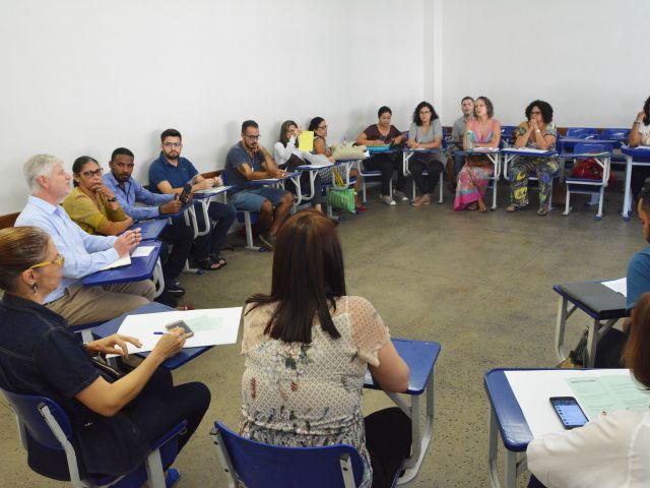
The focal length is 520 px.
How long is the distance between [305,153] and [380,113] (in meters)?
1.64

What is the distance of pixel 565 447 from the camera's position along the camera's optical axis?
107 centimetres

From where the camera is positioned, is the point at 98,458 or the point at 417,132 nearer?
the point at 98,458

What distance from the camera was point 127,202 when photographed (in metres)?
4.21

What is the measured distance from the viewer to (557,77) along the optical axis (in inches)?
287

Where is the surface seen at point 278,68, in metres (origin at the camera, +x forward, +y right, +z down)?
(6.05, -0.54, -2.04)

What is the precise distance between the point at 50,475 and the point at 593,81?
298 inches

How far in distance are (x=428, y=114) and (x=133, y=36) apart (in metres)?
3.77

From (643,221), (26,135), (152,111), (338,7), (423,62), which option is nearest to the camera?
(643,221)

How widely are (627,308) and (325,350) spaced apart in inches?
51.1

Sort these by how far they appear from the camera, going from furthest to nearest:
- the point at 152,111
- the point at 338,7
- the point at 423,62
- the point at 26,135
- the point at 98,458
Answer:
the point at 423,62, the point at 338,7, the point at 152,111, the point at 26,135, the point at 98,458

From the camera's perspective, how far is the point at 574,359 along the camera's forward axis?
227 centimetres

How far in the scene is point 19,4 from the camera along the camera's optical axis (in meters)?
3.80

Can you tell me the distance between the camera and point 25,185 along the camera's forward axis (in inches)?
157

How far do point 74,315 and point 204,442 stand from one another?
2.87 ft

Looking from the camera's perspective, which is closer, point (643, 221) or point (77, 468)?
point (77, 468)

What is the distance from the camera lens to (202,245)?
186 inches

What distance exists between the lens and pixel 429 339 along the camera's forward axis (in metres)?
3.21

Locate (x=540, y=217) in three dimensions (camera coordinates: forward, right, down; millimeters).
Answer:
(5828, 2419, -302)

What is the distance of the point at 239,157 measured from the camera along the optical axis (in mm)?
5332

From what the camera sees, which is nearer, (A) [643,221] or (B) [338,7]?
(A) [643,221]

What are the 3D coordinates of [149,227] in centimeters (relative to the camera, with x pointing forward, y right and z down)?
(351, -118, -11)

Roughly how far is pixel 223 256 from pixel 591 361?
363cm
